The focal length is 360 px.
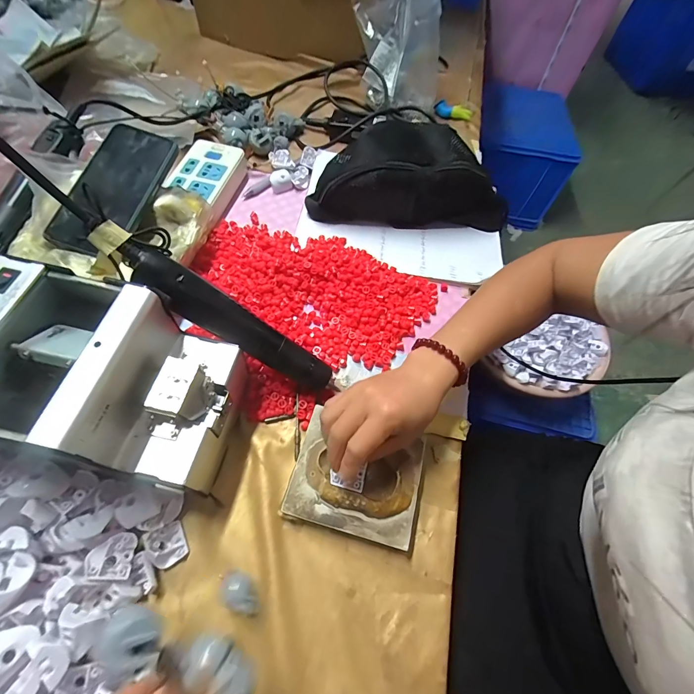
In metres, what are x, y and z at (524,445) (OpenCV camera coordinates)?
(0.251, 0.140, 0.503)

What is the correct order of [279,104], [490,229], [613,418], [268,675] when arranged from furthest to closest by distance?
1. [613,418]
2. [279,104]
3. [490,229]
4. [268,675]

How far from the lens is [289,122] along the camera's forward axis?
646 mm

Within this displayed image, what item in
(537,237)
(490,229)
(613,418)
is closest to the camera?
(490,229)

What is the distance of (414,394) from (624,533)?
16.4cm

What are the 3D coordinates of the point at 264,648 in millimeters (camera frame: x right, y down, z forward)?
(-65, 238, 281)

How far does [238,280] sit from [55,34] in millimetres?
851

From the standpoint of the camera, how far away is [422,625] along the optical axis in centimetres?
30.6

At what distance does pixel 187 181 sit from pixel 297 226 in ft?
0.56

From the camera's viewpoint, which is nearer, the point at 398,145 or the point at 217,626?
the point at 217,626

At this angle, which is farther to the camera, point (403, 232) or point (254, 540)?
point (403, 232)

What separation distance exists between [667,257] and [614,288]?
4.3 cm

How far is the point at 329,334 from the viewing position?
0.42 metres

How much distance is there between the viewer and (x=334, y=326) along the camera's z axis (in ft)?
1.42

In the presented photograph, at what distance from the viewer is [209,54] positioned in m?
0.84

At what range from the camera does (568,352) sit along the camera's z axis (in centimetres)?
77.5

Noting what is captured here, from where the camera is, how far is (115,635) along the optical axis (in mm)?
215

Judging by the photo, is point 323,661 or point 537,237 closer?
point 323,661

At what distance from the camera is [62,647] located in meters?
0.25

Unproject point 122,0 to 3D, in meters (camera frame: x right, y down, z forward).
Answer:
(-0.636, -0.983, 1.008)

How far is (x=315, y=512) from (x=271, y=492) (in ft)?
0.17

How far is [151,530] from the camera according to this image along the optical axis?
30.0 cm

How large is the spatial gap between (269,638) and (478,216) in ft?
1.83
